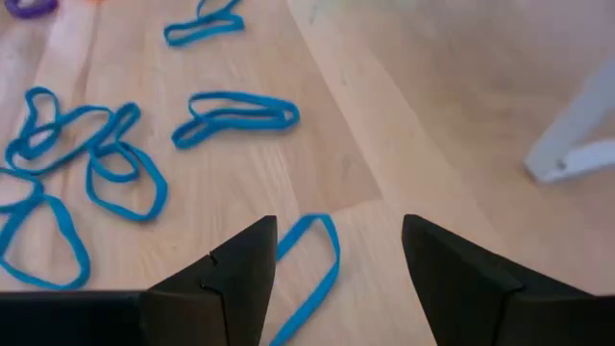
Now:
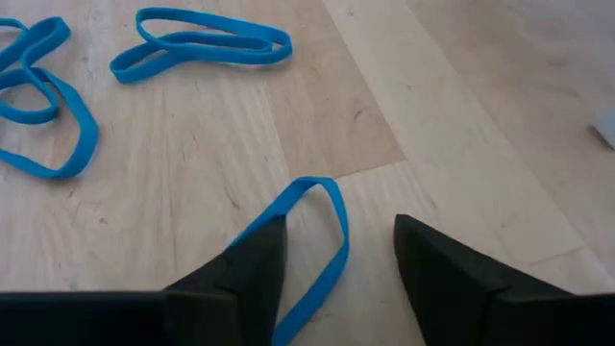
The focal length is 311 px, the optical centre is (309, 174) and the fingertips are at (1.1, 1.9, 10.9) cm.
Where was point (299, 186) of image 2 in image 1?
[306, 220]
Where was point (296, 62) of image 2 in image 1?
[302, 125]
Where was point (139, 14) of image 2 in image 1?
[189, 97]
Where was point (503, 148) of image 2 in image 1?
[456, 186]
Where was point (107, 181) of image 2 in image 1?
[175, 221]
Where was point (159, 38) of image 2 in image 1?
[202, 114]
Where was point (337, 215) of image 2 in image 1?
[332, 240]
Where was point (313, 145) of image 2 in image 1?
[316, 189]
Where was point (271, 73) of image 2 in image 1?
[284, 135]
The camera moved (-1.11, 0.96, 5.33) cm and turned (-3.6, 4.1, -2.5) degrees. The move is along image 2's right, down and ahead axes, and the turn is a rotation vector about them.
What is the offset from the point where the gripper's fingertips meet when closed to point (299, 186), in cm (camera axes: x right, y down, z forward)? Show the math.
Same point in image 1: (306, 220)
Lens distortion: small
Without the rotation = (306, 220) rotated by (3.6, -4.1, 2.5) degrees = (282, 200)
Disparity in x = 282 − 299 = -17 px
Pixels from centre = 282 − 309 = -27 px
Depth = (focal length × move right − pixels from centre × move ahead) / disparity = (311 × (-1.11) − (-27) × 5.33) / (-17) = (-345.21 − (-143.91)) / (-17) = -201.3 / (-17) = 11.8 cm
Right of the camera = (x − centre x) × depth / focal length = (299 − 309) × 11.8 / 311 = -0.4 cm
Down from the camera = (y − centre y) × depth / focal length = (186 − 174) × 11.8 / 311 = 0.5 cm
Offset = (right, down, depth) − fingertips = (-0.4, 0.5, 11.8) − (1.1, 1.9, 10.9) = (-1.5, -1.4, 0.9) cm
Is that point where the fingertips would close? maybe
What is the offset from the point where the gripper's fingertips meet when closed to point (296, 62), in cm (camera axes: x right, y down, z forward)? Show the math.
Same point in image 1: (302, 125)
Lens distortion: small
Without the rotation = (302, 125) rotated by (3.6, -4.1, 2.5) degrees = (282, 104)
Disparity in y = 104 − 62 = 42 px
Pixels from centre = 104 − 174 = -70 px
Depth = (focal length × move down − pixels from centre × move ahead) / disparity = (311 × 0.96 − (-70) × 5.33) / 42 = (298.56 − (-373.1)) / 42 = 671.66 / 42 = 16.0 cm
Right of the camera = (x − centre x) × depth / focal length = (296 − 309) × 16.0 / 311 = -0.7 cm
Down from the camera = (y − centre y) × depth / focal length = (62 − 174) × 16.0 / 311 = -5.8 cm
Offset = (right, down, depth) − fingertips = (-0.7, -5.8, 16.0) − (1.1, 1.9, 10.9) = (-1.8, -7.7, 5.1) cm
Is that point where the fingertips would close? no
